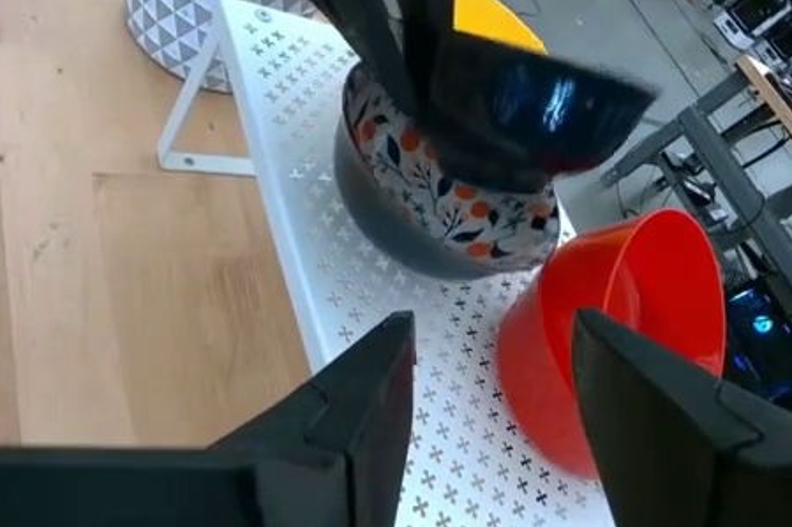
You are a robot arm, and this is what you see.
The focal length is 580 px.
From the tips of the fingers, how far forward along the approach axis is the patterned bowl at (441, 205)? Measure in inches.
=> Still 4.2 in.
